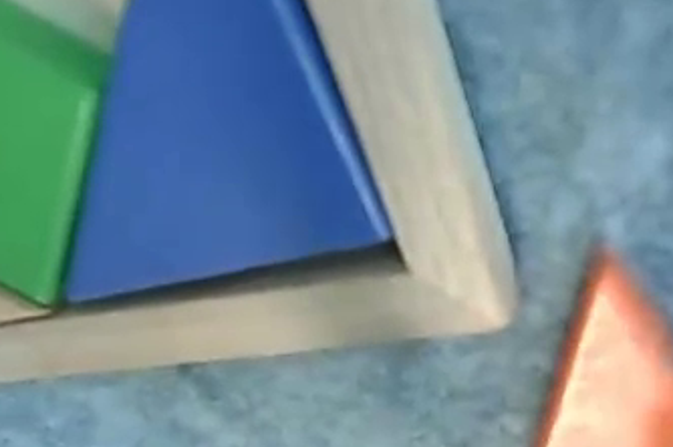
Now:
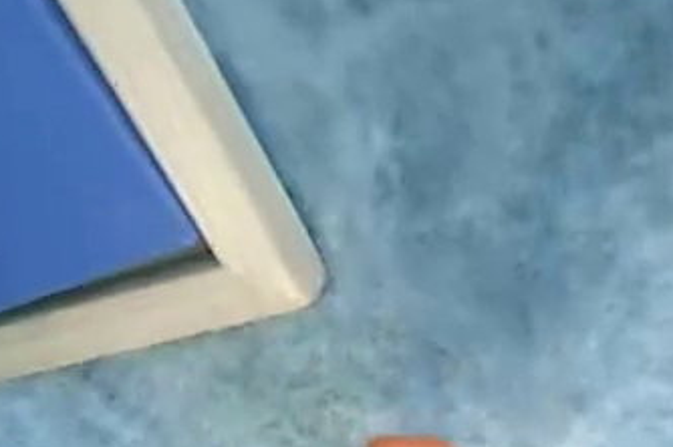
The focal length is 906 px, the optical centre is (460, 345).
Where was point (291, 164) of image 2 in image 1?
[510, 158]
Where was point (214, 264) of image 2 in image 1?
[398, 265]
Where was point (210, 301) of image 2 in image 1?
[382, 306]
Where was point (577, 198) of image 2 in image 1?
out of view
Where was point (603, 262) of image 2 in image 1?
out of view
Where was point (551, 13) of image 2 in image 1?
out of view
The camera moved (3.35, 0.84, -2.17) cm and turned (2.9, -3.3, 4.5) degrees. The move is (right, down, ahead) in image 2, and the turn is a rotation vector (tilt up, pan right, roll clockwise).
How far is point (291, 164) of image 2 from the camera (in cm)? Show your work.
Match in image 1: (510, 158)
Lens distortion: small
With the camera's turn undone = (510, 158) rotated by (-2.9, 3.3, -4.5) degrees = (549, 199)
Disparity in x = 549 - 291 = 258 px
Pixels from centre = 549 - 460 = 89 px
Depth = (focal length * move right - pixels from centre * move ahead) / disparity = (906 * 3.35 - 89 * (-2.17)) / 258 = (3035.1 - (-193.13)) / 258 = 3228.23 / 258 = 12.5 cm
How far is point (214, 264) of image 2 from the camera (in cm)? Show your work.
Match in image 1: (398, 265)
Lens distortion: small
With the camera's turn undone = (398, 265) rotated by (-2.9, 3.3, -4.5) degrees = (446, 314)
Disparity in x = 446 - 214 = 232 px
Pixels from centre = 446 - 460 = -14 px
Depth = (focal length * move right - pixels from centre * move ahead) / disparity = (906 * 3.35 - (-14) * (-2.17)) / 232 = (3035.1 - 30.38) / 232 = 3004.72 / 232 = 13.0 cm
